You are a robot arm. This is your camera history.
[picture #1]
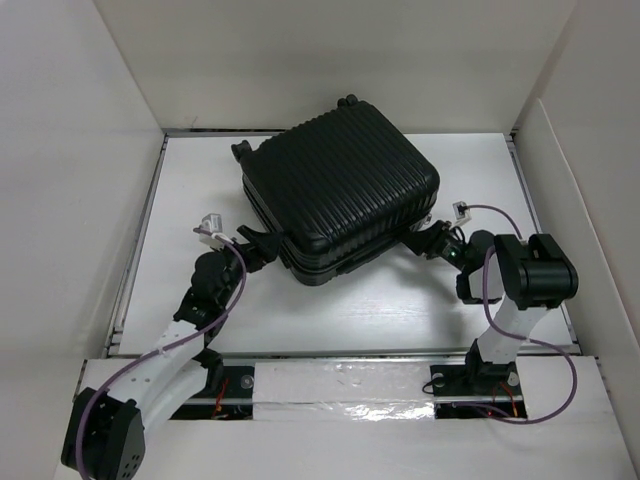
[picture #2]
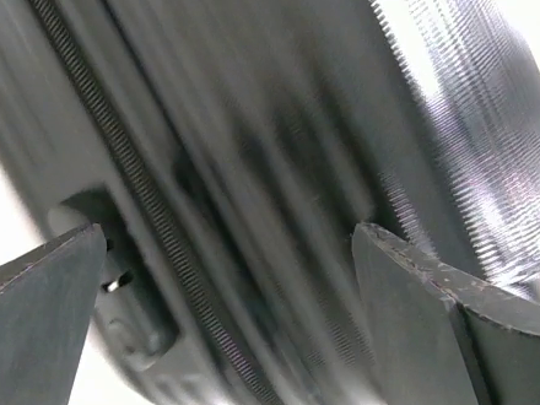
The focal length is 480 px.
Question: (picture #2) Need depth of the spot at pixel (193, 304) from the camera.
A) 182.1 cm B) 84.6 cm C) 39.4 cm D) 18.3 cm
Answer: D

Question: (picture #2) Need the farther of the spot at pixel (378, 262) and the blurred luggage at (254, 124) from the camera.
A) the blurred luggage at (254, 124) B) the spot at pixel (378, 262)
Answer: A

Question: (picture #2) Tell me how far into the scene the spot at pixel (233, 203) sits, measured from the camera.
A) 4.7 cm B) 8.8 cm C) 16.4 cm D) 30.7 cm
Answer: C

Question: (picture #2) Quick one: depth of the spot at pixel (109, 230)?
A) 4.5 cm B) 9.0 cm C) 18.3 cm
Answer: C

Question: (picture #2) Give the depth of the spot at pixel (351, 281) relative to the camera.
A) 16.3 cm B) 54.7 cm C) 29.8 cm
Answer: A

